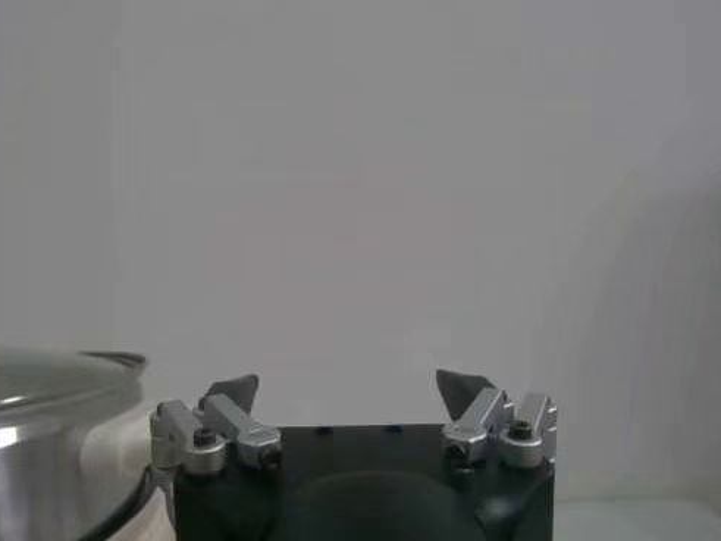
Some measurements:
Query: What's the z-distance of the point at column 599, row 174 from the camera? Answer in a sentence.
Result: The estimated depth of the point at column 599, row 174 from the camera is 54.5 cm.
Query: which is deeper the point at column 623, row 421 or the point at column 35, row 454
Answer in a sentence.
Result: Of the point at column 623, row 421 and the point at column 35, row 454, the more remote from the camera is the point at column 623, row 421.
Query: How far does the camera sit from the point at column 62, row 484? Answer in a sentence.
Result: The camera's distance to the point at column 62, row 484 comes out to 19.8 cm.
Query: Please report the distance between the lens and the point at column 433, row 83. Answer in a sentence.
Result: The camera is separated from the point at column 433, row 83 by 54.6 cm.
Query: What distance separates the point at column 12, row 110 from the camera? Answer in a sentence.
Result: The estimated depth of the point at column 12, row 110 from the camera is 54.7 cm.
